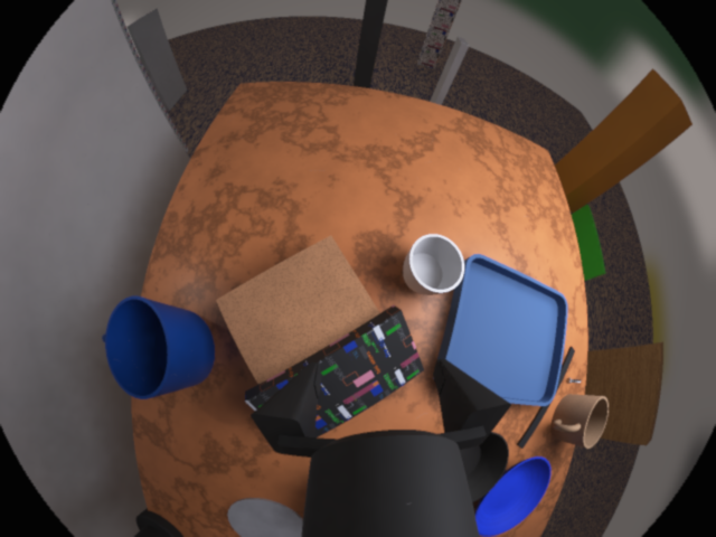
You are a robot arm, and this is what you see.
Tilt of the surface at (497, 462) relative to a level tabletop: 59°
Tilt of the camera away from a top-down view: 18°
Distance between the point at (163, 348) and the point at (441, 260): 34.6 centimetres
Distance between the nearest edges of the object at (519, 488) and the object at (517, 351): 7.5 centimetres
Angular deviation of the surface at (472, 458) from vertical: 89°
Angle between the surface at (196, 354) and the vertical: 0°
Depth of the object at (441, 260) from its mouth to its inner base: 3.9 centimetres
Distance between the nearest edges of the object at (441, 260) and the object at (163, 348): 21.9 centimetres
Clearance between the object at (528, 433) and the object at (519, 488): 1.9 centimetres
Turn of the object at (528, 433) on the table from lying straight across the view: 46°
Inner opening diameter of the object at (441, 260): 5.6 centimetres
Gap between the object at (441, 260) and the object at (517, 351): 1.6 centimetres
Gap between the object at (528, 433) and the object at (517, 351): 0.6 centimetres
